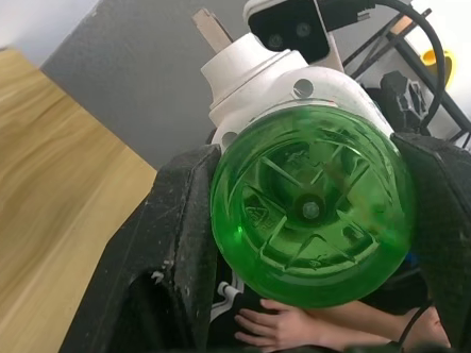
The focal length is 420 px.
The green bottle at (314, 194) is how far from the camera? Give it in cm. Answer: 8.8 cm
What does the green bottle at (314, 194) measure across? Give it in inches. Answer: 1.6 in
